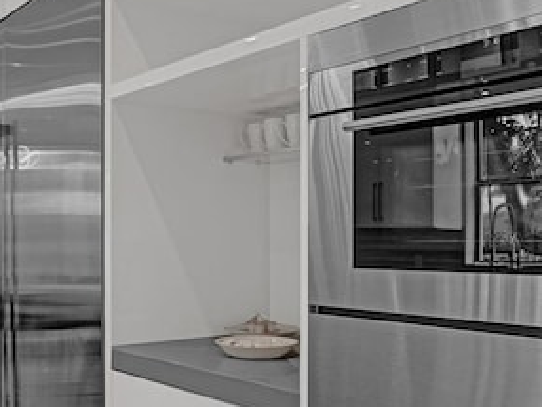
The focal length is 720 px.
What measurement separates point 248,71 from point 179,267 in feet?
2.09

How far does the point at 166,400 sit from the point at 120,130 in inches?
28.3

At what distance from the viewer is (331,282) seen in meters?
1.33

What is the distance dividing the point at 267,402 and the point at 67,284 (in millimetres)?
892

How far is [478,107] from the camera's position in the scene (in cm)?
112

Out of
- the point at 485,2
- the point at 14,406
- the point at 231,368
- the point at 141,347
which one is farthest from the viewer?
the point at 14,406

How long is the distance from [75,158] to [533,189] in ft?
4.47

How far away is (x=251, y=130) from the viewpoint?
2.01m

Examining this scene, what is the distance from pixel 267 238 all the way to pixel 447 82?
3.59ft

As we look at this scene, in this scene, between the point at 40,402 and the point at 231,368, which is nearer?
the point at 231,368

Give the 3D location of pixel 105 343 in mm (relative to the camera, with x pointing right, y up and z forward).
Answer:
(-454, -383, 1917)

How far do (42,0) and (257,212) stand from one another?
0.94 m

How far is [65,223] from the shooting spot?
2.07 metres

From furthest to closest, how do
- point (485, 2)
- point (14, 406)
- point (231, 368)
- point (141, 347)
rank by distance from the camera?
point (14, 406) → point (141, 347) → point (231, 368) → point (485, 2)

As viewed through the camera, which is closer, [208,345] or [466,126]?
[466,126]

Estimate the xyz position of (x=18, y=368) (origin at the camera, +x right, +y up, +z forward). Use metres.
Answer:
(-0.84, -0.55, 2.29)

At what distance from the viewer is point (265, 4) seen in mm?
2033

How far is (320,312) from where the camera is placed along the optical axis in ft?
4.42

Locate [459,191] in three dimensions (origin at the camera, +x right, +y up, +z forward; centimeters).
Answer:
(29, 2, 116)

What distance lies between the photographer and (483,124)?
113 cm

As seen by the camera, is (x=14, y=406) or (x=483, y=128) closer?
(x=483, y=128)

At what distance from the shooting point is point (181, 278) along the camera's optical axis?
6.55 ft

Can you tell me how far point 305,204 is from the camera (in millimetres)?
1381
